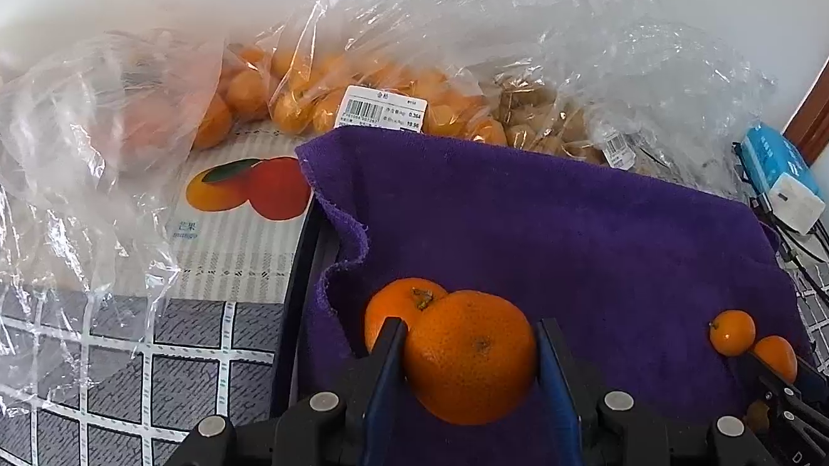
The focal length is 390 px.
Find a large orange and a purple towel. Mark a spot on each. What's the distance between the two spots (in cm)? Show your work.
Large orange: at (470, 362), depth ~ 9.7 cm
Purple towel: at (631, 260), depth ~ 24.0 cm
Gap in the image plane ~ 10.7 cm
Depth gap = 24.0 - 9.7 = 14.3 cm
Straight-line distance = sqrt(gap in the image plane**2 + depth gap**2) = sqrt(10.7**2 + 14.3**2) = 17.9 cm
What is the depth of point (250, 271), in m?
0.176
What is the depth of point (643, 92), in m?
0.295
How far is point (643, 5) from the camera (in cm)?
27.3
